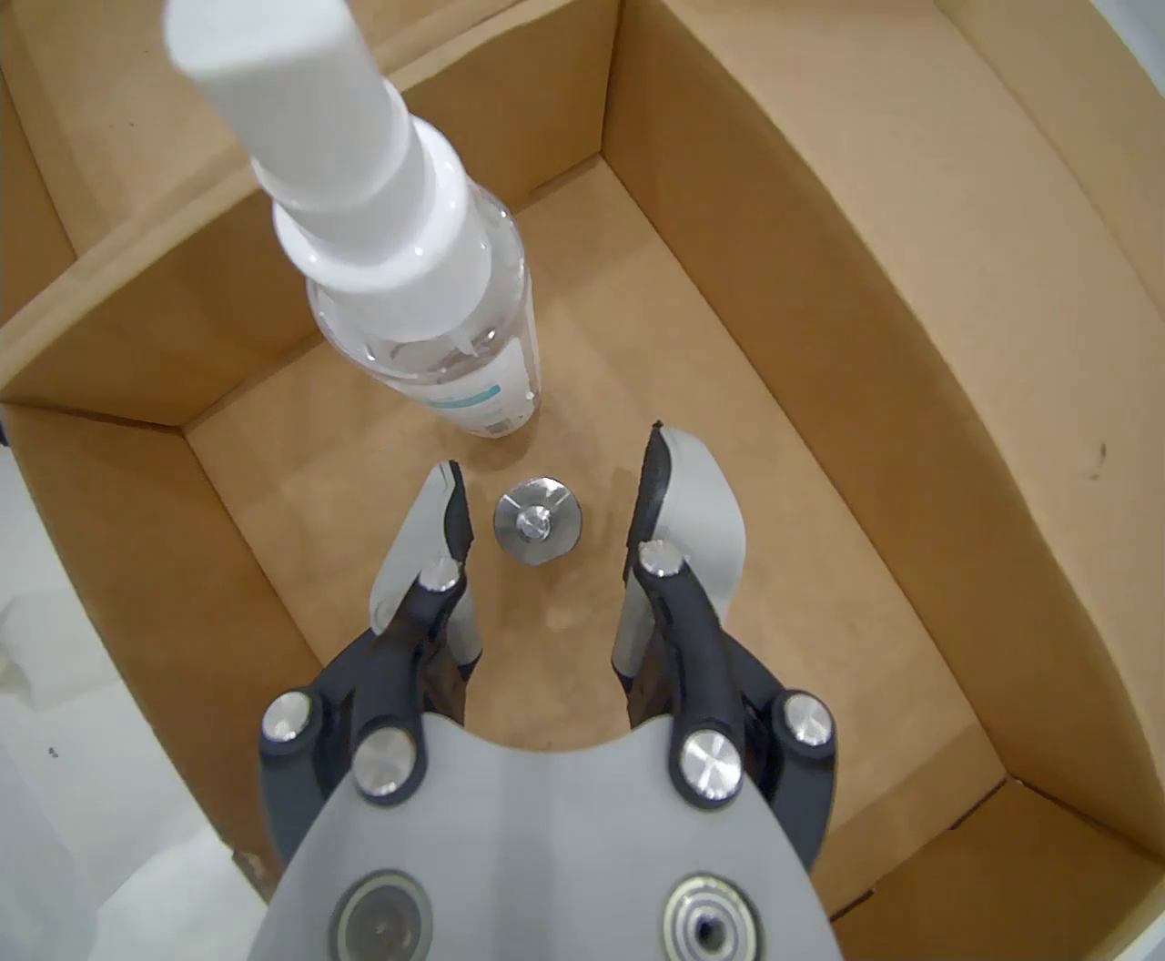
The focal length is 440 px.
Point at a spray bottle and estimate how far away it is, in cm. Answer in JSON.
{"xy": [437, 335], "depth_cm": 7.2}
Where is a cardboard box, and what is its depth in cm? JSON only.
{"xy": [821, 365], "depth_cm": 14.0}
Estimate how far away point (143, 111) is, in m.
0.178
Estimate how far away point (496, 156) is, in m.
0.146
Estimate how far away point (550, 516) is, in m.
0.120
